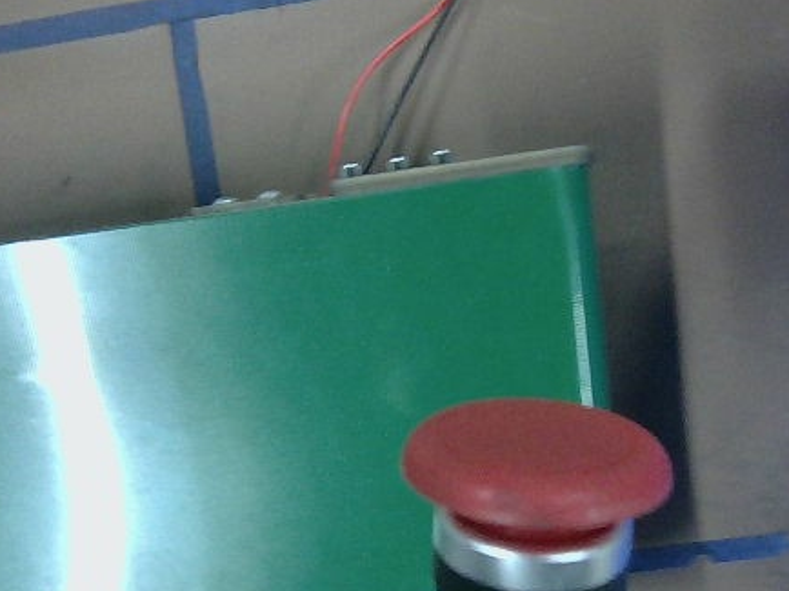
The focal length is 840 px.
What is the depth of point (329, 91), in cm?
33.1
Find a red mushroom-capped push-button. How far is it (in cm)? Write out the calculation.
Position in the image: (531, 473)
Edge pixels: (406, 474), (671, 474)
Size in pixels = 671 - 406 = 265 px
True size ≈ 4.2 cm
Depth = focal length × true size / size in pixels = 840 × 4.2 / 265 = 13.3 cm
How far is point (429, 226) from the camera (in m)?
0.27
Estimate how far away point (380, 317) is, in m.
0.27
